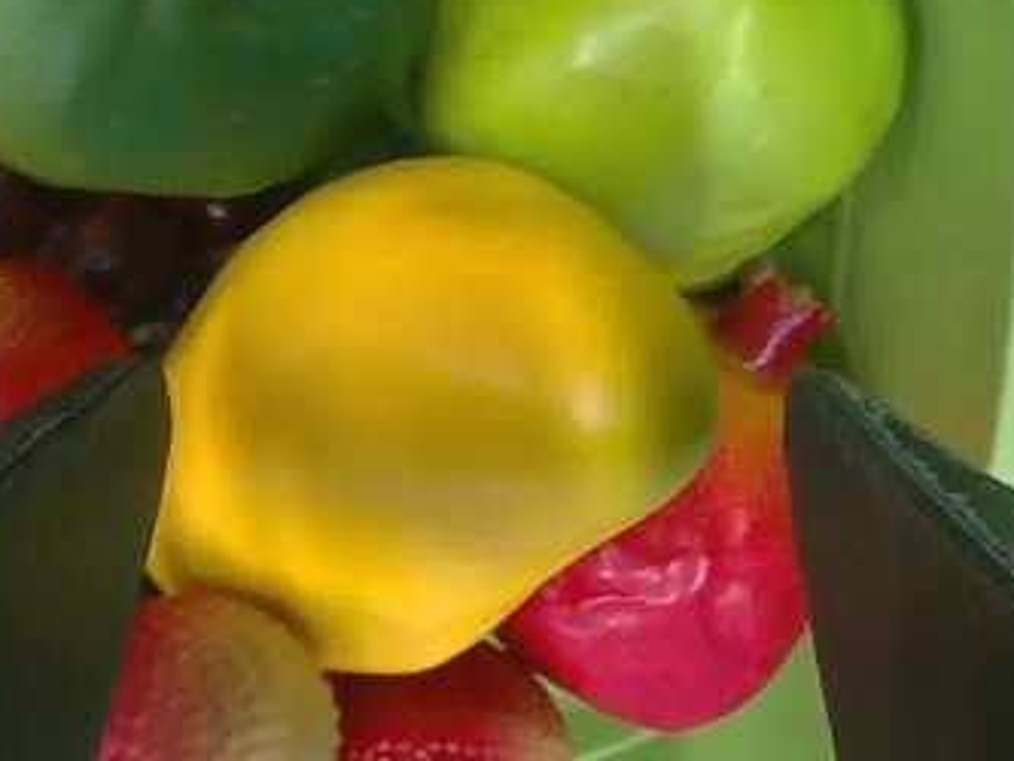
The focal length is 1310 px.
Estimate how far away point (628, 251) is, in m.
0.15
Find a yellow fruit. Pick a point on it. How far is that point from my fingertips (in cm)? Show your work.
Where the fingertips would meet: at (473, 403), depth ~ 14.8 cm
Yellow fruit: at (440, 360), depth ~ 14.3 cm
Forward = object depth - fingertip depth = 14.3 - 14.8 = -0.5 cm
Right of the fingertips ~ -0.3 cm
Down from the fingertips ~ -0.5 cm
Distance = sqrt(forward**2 + right**2 + down**2) = sqrt((-0.5)**2 + (-0.3)**2 + (-0.5)**2) = 0.8 cm
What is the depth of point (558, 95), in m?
0.17
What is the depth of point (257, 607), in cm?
16.4
